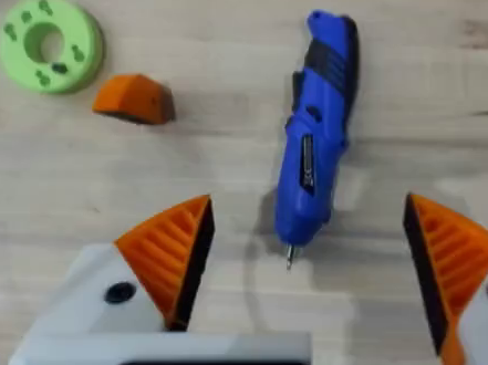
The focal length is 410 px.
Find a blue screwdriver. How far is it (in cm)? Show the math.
Location: (325, 79)
Edges: (302, 246), (333, 15)
Apparent size = sqrt((333 - 302)**2 + (246 - 15)**2) = 233 px
Real size ~ 19.5 cm
Depth = focal length * real size / apparent size = 410 * 19.5 / 233 = 34.3 cm
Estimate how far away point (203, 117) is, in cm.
37.8
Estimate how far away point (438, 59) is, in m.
0.37
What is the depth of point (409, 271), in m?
0.37
